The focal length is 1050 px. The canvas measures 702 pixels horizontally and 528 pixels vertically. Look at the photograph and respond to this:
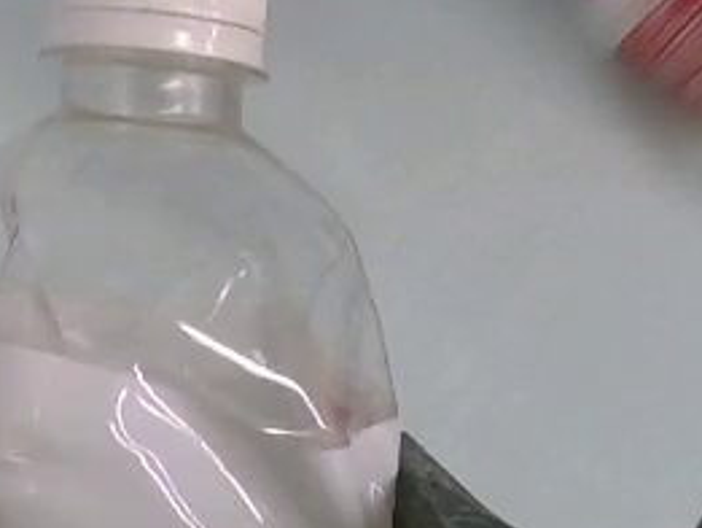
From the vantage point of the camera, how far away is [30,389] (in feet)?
0.39

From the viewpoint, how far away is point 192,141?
5.52 inches

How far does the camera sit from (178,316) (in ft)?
0.41

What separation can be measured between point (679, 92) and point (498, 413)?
0.10 meters

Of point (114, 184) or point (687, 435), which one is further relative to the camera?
point (687, 435)

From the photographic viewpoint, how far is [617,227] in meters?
0.32

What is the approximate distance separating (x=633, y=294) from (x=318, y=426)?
8.07 inches

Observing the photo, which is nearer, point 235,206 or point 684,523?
point 235,206

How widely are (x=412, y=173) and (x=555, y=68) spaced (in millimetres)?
55

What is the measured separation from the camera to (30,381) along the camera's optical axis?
0.387 ft

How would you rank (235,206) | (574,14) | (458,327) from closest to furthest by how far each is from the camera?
(235,206)
(458,327)
(574,14)

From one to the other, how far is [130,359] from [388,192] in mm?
187

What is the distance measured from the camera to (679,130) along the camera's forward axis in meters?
0.33

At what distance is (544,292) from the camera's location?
1.009 ft

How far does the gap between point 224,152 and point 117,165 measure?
0.01 metres

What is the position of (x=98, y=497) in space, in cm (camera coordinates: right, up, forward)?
(-2.8, -2.6, 11.4)

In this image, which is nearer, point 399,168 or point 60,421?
point 60,421

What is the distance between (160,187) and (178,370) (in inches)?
1.02

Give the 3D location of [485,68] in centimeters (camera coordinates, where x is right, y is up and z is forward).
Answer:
(3.8, 5.6, 31.7)

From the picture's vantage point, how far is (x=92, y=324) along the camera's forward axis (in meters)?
0.12

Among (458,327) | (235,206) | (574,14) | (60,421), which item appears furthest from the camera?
(574,14)

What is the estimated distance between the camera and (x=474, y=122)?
0.31m

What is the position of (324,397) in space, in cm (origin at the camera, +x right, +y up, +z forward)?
(-0.4, -1.6, 12.9)
